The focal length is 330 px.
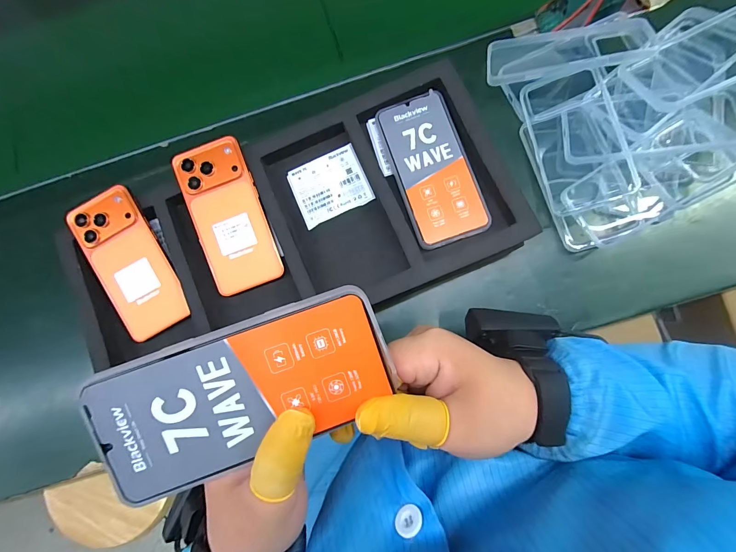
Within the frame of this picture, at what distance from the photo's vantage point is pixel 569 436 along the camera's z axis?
22.0cm

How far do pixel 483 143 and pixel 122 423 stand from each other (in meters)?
0.376

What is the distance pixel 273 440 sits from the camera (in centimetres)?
17.9

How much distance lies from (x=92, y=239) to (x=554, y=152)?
1.789 ft

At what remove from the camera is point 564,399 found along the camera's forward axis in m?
0.220

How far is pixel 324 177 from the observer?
382 millimetres

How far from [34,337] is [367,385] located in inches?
23.70

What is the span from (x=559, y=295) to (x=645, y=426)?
187 mm

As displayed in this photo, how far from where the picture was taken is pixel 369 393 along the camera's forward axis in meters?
0.195

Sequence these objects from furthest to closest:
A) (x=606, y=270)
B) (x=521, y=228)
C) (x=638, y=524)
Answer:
(x=606, y=270)
(x=521, y=228)
(x=638, y=524)

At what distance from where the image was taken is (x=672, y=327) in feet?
2.978

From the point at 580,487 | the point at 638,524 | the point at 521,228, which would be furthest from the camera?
the point at 521,228

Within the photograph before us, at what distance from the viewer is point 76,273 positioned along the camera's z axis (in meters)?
0.371

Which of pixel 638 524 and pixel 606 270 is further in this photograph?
pixel 606 270

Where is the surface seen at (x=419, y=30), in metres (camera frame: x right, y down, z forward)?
(0.121, -0.585, 0.786)

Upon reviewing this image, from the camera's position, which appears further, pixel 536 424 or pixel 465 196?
pixel 465 196

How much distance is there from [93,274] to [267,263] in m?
0.199

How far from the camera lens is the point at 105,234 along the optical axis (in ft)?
1.212

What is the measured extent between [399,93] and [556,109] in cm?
19.0

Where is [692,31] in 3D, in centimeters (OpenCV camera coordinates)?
(36.5, -27.5, 37.2)

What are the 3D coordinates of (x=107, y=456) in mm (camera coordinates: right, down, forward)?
(-144, 100, 182)

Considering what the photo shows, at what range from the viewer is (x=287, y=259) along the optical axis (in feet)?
1.161

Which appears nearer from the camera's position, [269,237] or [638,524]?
[638,524]
